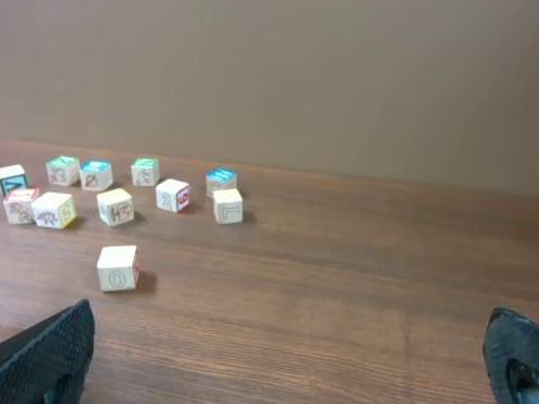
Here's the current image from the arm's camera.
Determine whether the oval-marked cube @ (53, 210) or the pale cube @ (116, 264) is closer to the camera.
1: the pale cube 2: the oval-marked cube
1
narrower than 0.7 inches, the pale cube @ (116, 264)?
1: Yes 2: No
2
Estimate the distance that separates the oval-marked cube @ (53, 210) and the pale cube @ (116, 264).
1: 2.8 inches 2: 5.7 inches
2
